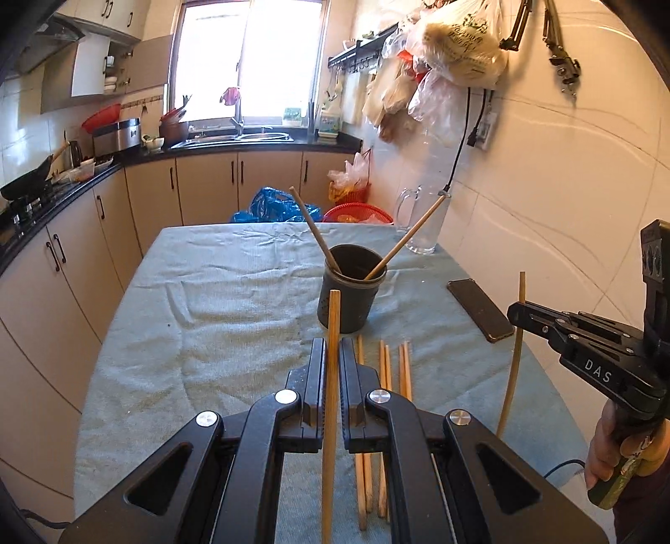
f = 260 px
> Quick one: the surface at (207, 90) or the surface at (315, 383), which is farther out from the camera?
the surface at (207, 90)
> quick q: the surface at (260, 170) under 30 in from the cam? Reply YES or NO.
NO
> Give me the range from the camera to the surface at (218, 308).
about 14.2 in
